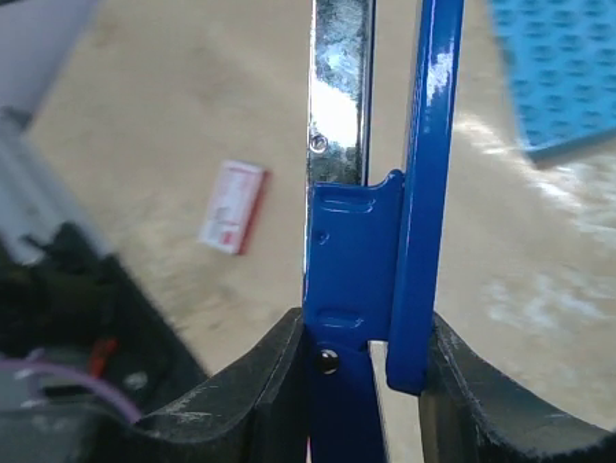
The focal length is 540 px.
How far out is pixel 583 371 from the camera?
0.275m

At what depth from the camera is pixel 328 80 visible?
122 mm

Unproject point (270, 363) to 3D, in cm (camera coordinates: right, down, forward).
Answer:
(-0.7, 2.5, 10.1)

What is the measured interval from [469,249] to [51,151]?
18.12 inches

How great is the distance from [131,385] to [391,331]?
39.1 centimetres

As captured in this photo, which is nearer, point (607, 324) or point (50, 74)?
point (607, 324)

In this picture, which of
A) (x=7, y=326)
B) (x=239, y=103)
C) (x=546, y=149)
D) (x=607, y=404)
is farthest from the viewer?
(x=239, y=103)

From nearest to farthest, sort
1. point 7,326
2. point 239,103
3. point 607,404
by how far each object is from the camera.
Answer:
point 607,404, point 7,326, point 239,103

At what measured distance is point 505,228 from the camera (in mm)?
313

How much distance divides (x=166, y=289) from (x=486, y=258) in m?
0.270

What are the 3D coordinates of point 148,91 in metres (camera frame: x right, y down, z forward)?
(-0.145, -0.129, 0.522)

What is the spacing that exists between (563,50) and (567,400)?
19.6 cm

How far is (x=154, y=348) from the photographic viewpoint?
44.8cm

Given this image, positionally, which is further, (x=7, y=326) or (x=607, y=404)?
(x=7, y=326)

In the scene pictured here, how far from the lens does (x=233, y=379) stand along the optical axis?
0.093m

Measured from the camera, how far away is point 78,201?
1.808 ft

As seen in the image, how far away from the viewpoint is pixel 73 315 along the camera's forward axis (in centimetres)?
44.4

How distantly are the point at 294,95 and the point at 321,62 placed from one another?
309mm

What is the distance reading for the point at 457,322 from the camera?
0.319 meters

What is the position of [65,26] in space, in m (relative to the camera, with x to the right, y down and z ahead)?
(-0.262, -0.222, 0.628)

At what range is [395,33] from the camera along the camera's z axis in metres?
0.382

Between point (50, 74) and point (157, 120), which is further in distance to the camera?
point (50, 74)

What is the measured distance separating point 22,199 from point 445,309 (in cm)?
47.4
